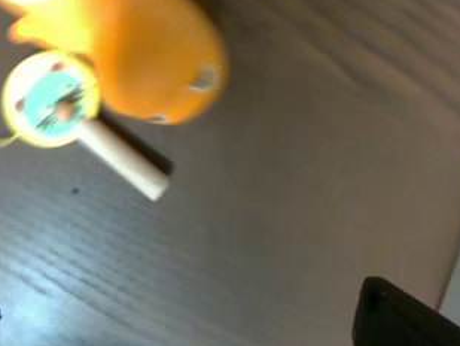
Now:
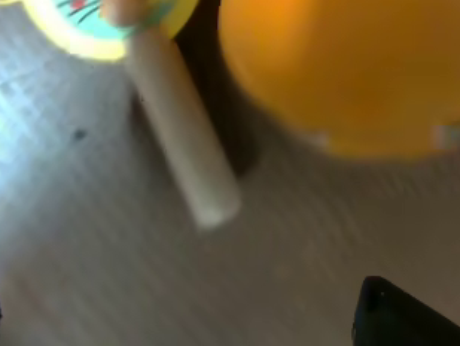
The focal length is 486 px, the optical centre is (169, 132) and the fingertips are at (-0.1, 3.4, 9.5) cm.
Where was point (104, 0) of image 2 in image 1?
[55, 114]
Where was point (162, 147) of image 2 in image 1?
[114, 169]
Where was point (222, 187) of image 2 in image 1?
[152, 175]
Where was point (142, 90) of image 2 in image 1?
[91, 146]
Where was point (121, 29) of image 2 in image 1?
[68, 123]
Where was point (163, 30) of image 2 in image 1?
[87, 115]
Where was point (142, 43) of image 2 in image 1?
[82, 125]
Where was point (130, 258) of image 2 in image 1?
[134, 249]
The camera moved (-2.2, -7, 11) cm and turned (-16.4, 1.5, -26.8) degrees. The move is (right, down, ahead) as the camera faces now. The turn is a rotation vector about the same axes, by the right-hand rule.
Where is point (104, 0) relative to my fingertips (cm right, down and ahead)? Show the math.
Same point in image 1: (55, 114)
Lens distortion: small
Corrected for the turn = (55, 114) rotated by (16.4, -1.5, 26.8) degrees = (89, -84)
Shift in y = -84 - 0 = -84 px
Pixels from centre = -84 - 132 = -216 px
Depth = (focal length · move down - pixels from centre · move ahead) / shift = (486 · (-7) - (-216) · 11) / (-84) = (-3402 - (-2376)) / (-84) = -1026 / (-84) = 12.2 cm
Right of the camera = (x - centre x) · depth / focal length = (104 - 169) · 12.2 / 486 = -1.6 cm
Down from the camera = (y - centre y) · depth / focal length = (0 - 132) · 12.2 / 486 = -3.3 cm
From the fingertips = (right, down, depth) - fingertips = (-1.6, -3.3, 12.2) - (-0.1, 3.4, 9.5) = (-1.5, -6.7, 2.7) cm
Between the fingers? no
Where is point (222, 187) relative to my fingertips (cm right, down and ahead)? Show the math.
Same point in image 1: (152, 175)
Lens distortion: small
Corrected for the turn = (152, 175) rotated by (16.4, -1.5, 26.8) degrees = (154, 24)
Shift in y = 24 - 187 = -163 px
Pixels from centre = 24 - 132 = -108 px
Depth = (focal length · move down - pixels from centre · move ahead) / shift = (486 · (-7) - (-108) · 11) / (-163) = (-3402 - (-1188)) / (-163) = -2214 / (-163) = 13.6 cm
Right of the camera = (x - centre x) · depth / focal length = (222 - 169) · 13.6 / 486 = 1.5 cm
Down from the camera = (y - centre y) · depth / focal length = (187 - 132) · 13.6 / 486 = 1.5 cm
From the fingertips = (right, down, depth) - fingertips = (1.5, 1.5, 13.6) - (-0.1, 3.4, 9.5) = (1.6, -1.9, 4.1) cm
Between the fingers? no
